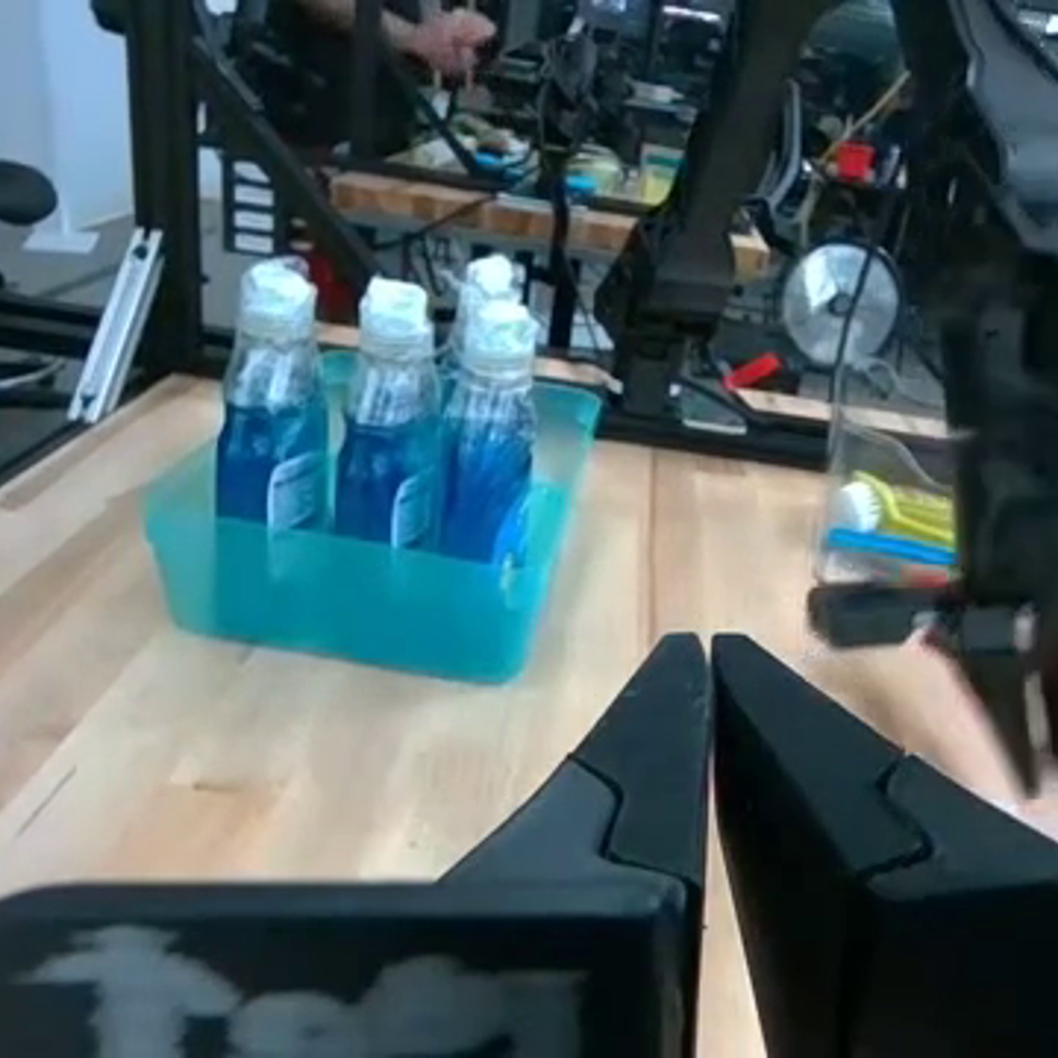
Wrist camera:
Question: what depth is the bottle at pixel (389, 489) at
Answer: 41.3 cm.

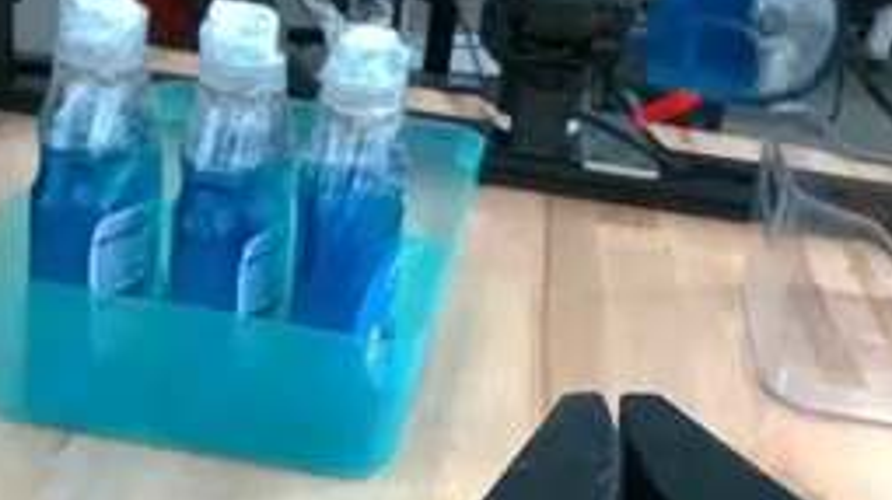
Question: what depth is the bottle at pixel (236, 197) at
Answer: 40.7 cm.

